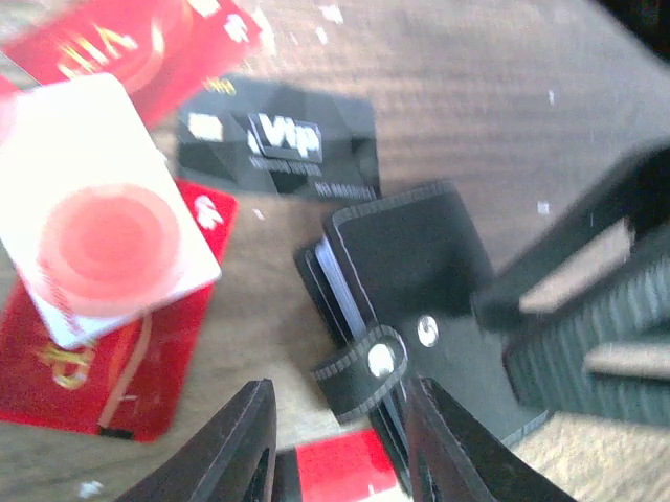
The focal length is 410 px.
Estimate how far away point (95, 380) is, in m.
0.126
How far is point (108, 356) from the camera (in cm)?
12.8
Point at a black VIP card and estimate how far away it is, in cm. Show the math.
Location: (264, 136)
Edge pixels: (178, 129), (375, 144)
Size in pixels = sqrt((375 - 178)^2 + (144 - 129)^2) = 198 px
Physical size: about 8.5 cm
Distance = focal length * physical size / size in pixels = 410 * 8.5 / 198 = 17.6 cm
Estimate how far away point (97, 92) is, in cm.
14.9
